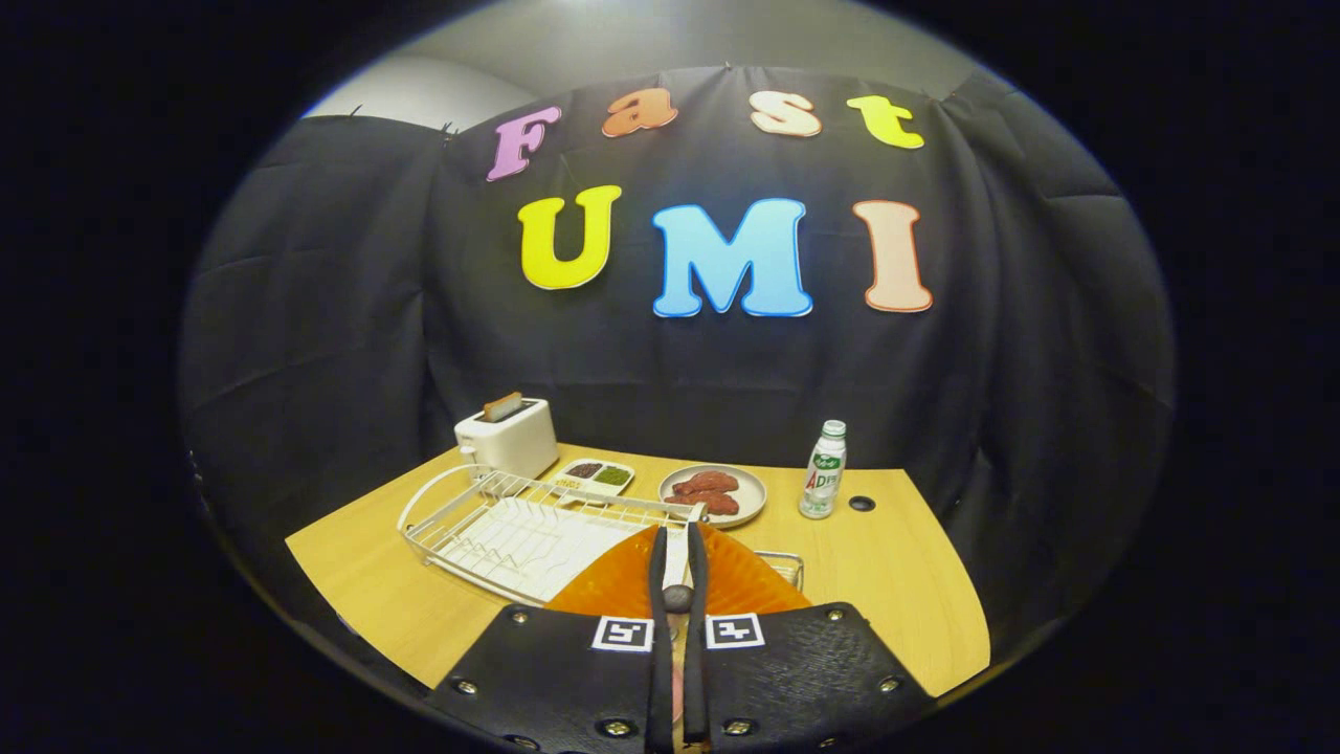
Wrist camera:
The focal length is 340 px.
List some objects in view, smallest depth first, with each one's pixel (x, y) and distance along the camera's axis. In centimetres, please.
- white wire dish rack: [516, 538]; 46.2 cm
- white bottle: [826, 464]; 50.1 cm
- brown meat piece: [717, 503]; 57.9 cm
- white round plate: [751, 494]; 62.0 cm
- white toaster: [522, 443]; 63.9 cm
- blue letter M: [764, 243]; 65.8 cm
- brown meat piece: [710, 480]; 66.1 cm
- yellow letter U: [541, 267]; 78.1 cm

